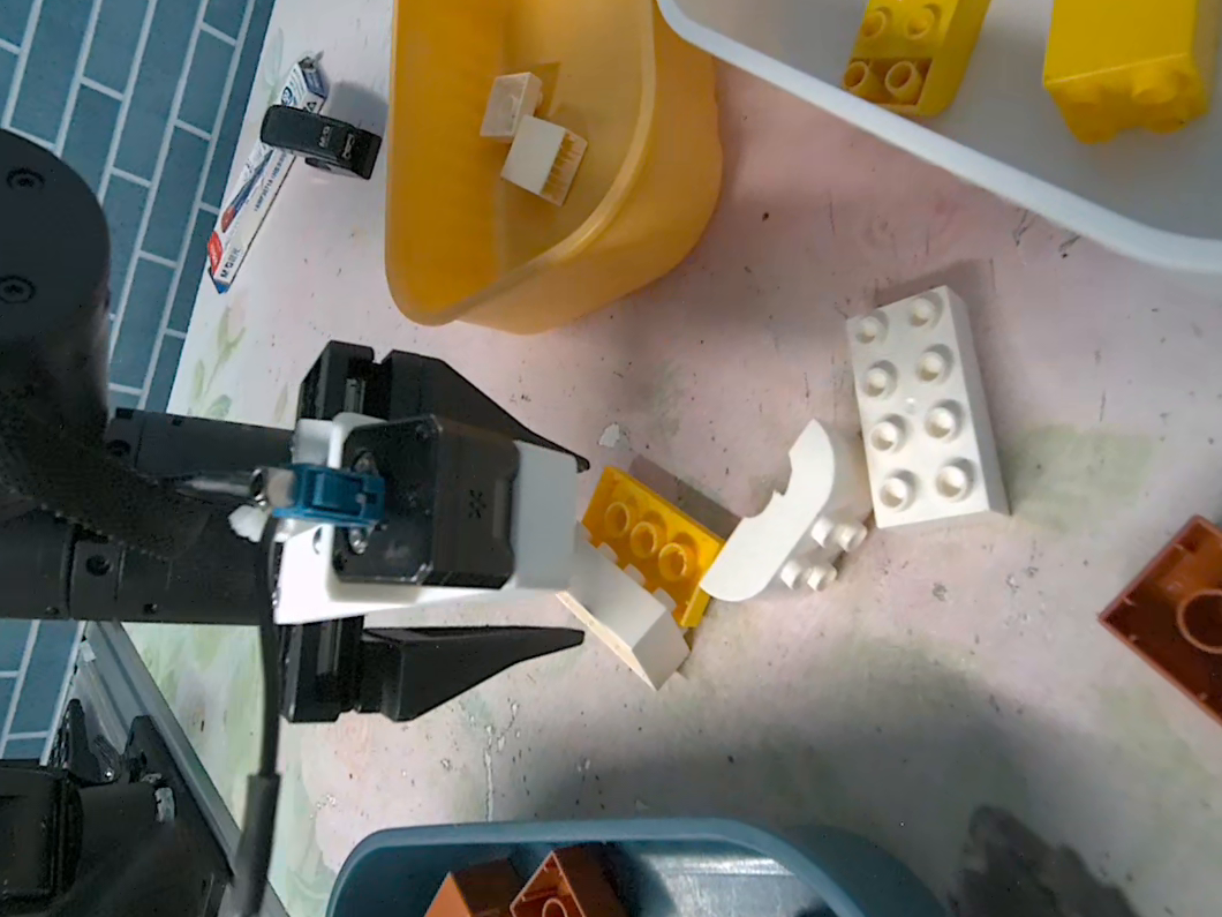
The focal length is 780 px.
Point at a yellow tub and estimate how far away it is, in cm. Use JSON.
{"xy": [464, 23], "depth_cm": 43.2}
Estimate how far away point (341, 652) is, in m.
0.23
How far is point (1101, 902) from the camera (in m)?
0.19
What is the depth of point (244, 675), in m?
0.54
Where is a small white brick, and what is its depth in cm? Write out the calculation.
Position in the image: (917, 374)
Opposite edges: (905, 299), (943, 522)
Span in pixels = √((943 − 905)² + (522 − 299)²) = 226 px
Actual span ≈ 6.2 cm
Distance = focal length × actual span ÷ span in pixels = 780 × 6.2 ÷ 226 = 21.4 cm
